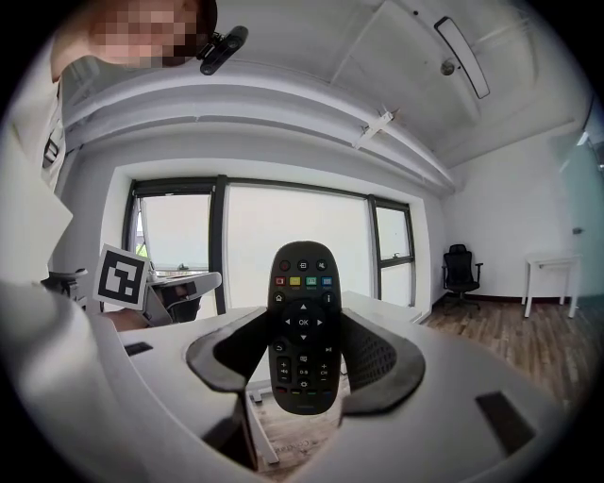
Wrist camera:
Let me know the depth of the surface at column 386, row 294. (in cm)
169.9
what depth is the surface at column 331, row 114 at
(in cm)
80.7
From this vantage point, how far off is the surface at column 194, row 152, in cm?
77.0
